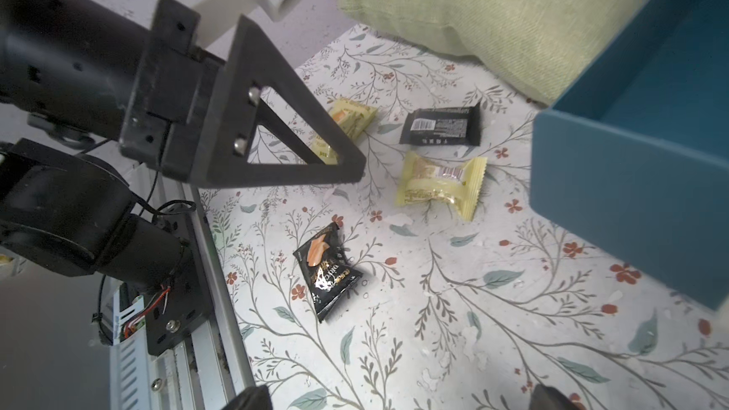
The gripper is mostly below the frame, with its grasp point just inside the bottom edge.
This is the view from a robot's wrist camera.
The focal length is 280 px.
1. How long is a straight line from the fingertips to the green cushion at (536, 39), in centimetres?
26.7 centimetres
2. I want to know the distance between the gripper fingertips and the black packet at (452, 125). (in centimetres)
27.7 centimetres
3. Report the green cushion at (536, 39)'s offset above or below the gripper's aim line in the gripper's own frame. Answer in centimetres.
up: 12.4 centimetres
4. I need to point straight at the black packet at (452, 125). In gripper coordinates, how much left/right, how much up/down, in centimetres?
right: 5.4 centimetres / up: 5.8 centimetres
